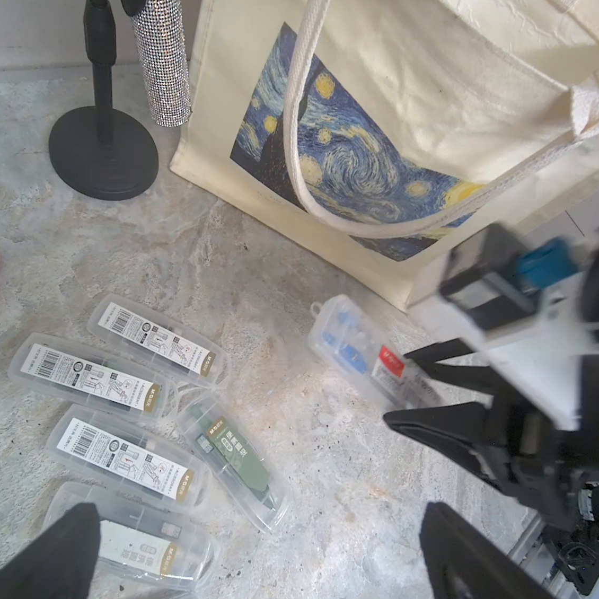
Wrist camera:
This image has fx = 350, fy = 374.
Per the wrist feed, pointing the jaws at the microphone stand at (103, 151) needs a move up.
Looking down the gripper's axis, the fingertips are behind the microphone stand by 35 cm.
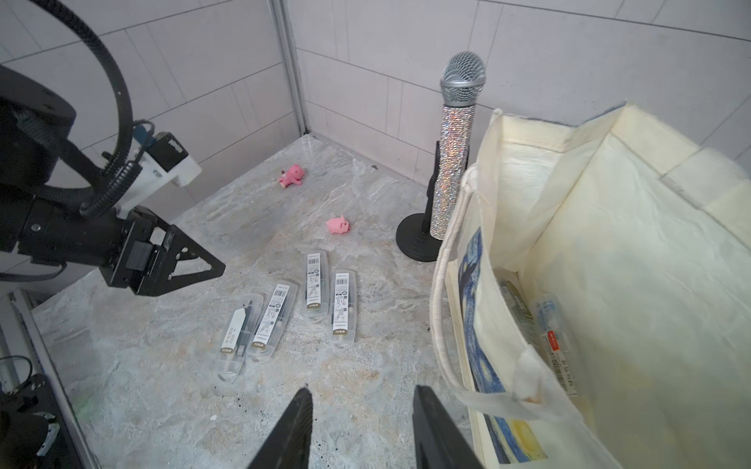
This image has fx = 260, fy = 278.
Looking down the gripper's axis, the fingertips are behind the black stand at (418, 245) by 41 cm.
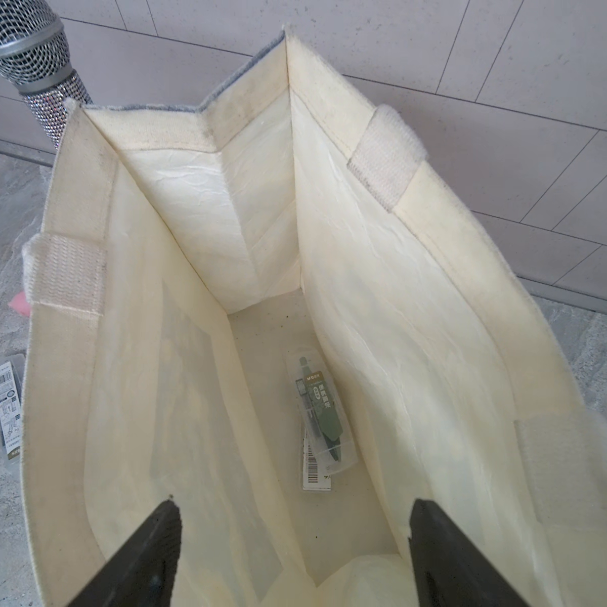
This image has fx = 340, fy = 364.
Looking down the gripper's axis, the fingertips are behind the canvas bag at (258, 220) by 23 cm.
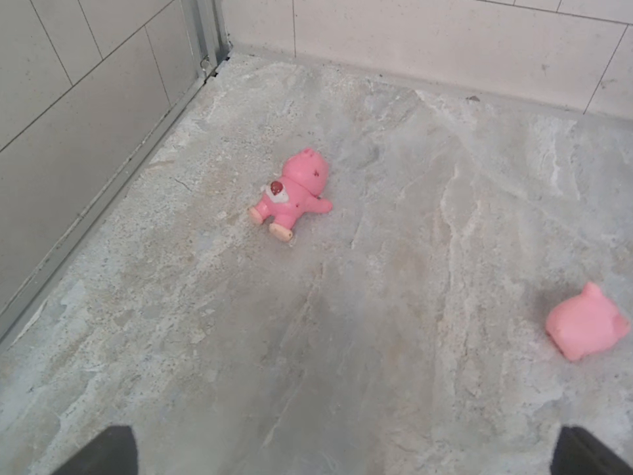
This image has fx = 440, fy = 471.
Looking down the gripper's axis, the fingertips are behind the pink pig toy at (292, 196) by 21 cm.
